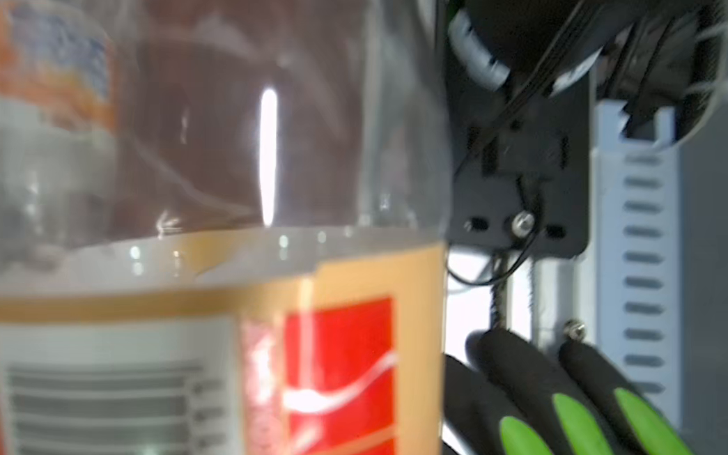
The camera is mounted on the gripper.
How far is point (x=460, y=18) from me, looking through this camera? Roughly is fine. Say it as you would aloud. two hundred thirty-six millimetres
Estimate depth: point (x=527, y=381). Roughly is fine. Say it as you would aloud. two hundred three millimetres
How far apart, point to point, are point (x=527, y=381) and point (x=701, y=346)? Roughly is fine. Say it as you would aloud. ninety-seven millimetres
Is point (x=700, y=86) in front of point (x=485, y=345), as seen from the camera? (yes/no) no
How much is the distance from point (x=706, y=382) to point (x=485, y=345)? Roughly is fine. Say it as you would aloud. one hundred seven millimetres
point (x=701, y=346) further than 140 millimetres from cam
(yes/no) yes
